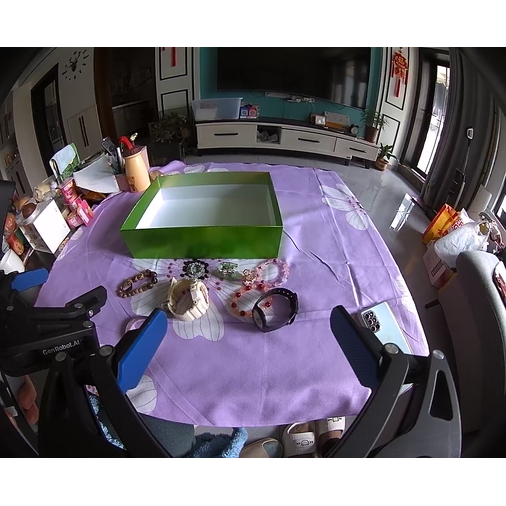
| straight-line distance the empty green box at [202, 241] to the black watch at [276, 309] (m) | 0.16 |
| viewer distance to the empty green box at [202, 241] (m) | 0.31 |
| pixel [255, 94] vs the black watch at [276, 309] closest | black watch at [276, 309] |
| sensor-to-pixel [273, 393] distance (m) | 0.19 |
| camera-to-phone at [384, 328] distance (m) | 0.24 |
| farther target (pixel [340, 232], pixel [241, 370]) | pixel [340, 232] |
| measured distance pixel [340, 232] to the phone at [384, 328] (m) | 0.23 |
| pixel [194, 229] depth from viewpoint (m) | 0.28 |
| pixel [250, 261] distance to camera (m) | 0.34 |
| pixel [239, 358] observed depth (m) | 0.23 |
